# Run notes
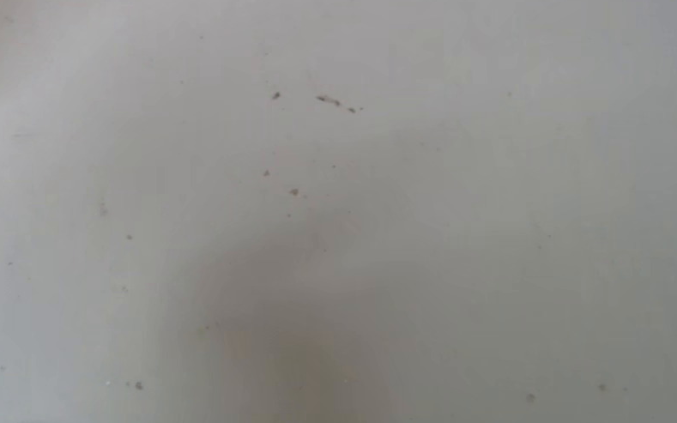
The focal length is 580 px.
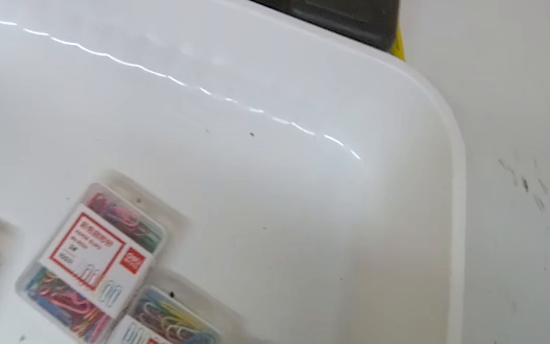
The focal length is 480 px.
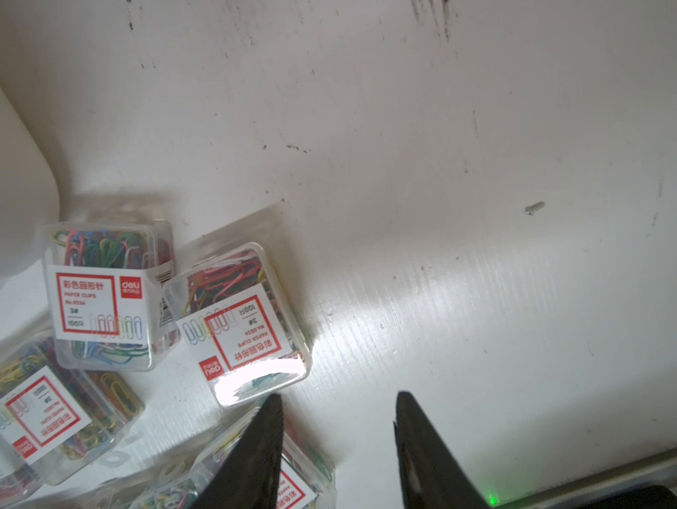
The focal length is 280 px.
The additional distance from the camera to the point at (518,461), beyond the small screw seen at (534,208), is 23 mm.
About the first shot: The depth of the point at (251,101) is 163 mm.
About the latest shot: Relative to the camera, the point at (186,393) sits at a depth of 168 mm.
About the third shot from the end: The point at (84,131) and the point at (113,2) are 40 mm apart.
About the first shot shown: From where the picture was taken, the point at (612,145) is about 166 mm away.
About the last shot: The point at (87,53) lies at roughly 137 mm from the camera.
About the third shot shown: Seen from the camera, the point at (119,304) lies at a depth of 135 mm.
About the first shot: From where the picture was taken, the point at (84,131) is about 158 mm away.
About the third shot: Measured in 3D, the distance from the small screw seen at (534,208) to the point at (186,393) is 217 mm.
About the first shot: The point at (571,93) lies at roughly 168 mm from the camera.
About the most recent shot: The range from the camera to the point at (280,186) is 148 mm.
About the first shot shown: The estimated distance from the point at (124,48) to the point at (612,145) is 131 mm.
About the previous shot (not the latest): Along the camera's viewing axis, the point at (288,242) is 299 mm out.
